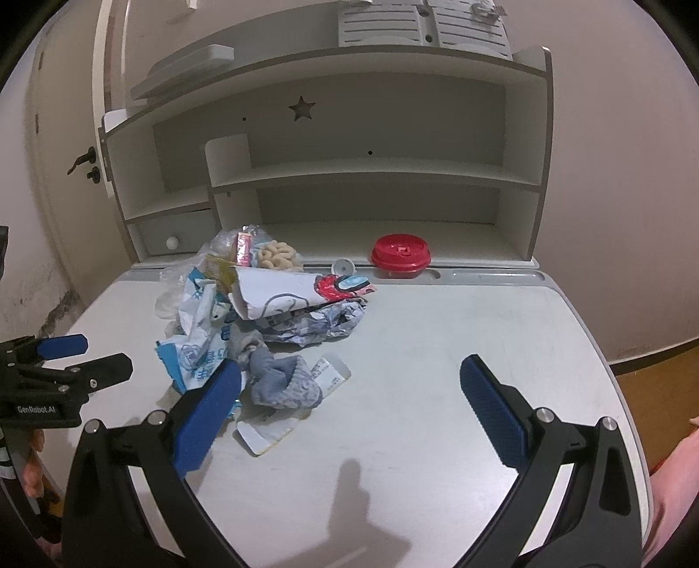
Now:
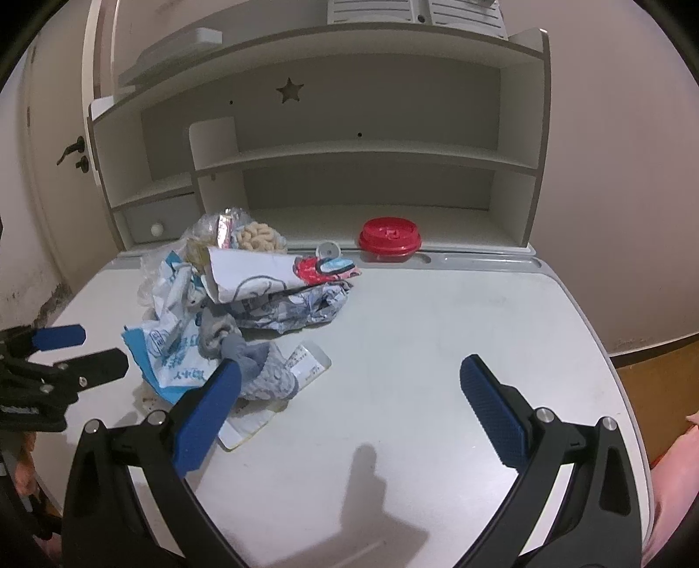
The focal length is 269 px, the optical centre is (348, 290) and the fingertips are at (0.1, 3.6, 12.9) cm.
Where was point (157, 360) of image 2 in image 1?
[188, 372]
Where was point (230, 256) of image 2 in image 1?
[257, 275]
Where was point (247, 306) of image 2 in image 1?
[271, 322]
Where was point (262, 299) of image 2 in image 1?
[286, 315]
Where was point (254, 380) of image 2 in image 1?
[283, 391]
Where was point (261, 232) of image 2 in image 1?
[280, 251]
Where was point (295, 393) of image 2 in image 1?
[320, 402]
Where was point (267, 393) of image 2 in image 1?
[295, 402]
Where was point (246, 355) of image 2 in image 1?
[275, 367]
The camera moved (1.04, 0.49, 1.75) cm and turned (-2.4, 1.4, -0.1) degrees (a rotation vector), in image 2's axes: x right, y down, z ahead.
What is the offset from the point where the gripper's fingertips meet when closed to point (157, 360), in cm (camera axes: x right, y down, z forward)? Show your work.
Same point in image 1: (188, 372)
Lens distortion: too large to triangulate
Depth by eye ~ 13.8 cm
Right of the camera ~ -12.4 cm
Down from the camera ~ 4.5 cm
Offset = (right, down, depth) - fingertips = (-12.4, 4.5, 13.8) - (0.1, 3.6, 12.9) = (-12.5, 0.9, 0.9) cm
Between the fingers? no
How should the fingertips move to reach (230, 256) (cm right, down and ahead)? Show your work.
Same point in image 1: (257, 275)
Lens distortion: too large to triangulate
Depth by eye ~ 18.8 cm
Right of the camera ~ -9.0 cm
Down from the camera ~ -2.6 cm
Offset = (right, down, depth) - fingertips = (-9.0, -2.6, 18.8) - (0.1, 3.6, 12.9) = (-9.1, -6.2, 5.9) cm
Between the fingers? no
